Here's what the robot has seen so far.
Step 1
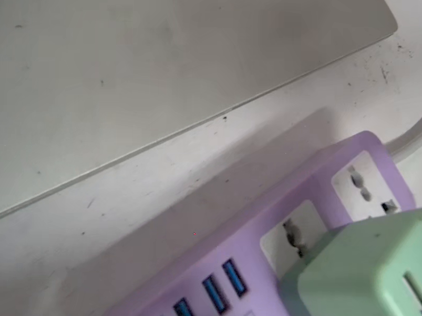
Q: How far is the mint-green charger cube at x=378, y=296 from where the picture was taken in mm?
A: 97 mm
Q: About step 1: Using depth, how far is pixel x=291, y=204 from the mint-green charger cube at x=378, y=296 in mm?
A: 54 mm
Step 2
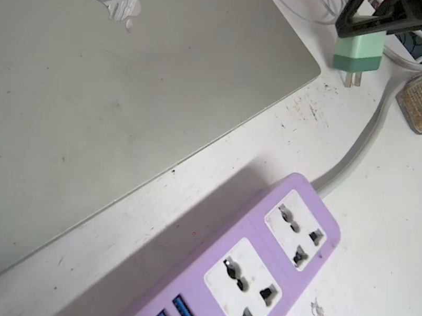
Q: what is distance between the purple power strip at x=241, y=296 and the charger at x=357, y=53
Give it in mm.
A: 218 mm
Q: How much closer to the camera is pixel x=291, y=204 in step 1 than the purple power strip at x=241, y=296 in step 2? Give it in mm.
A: 24 mm
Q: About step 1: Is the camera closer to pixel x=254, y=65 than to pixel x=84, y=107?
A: no
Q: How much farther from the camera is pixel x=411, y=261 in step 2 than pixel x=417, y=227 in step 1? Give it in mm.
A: 183 mm
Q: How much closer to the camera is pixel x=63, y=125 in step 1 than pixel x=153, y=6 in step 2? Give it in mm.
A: 111 mm
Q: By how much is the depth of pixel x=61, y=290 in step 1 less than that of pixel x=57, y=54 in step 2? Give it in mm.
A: 66 mm
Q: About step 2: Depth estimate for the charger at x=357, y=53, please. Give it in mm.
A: 297 mm
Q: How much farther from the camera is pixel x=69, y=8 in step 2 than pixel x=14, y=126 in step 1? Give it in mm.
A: 84 mm
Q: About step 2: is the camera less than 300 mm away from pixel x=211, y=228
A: yes
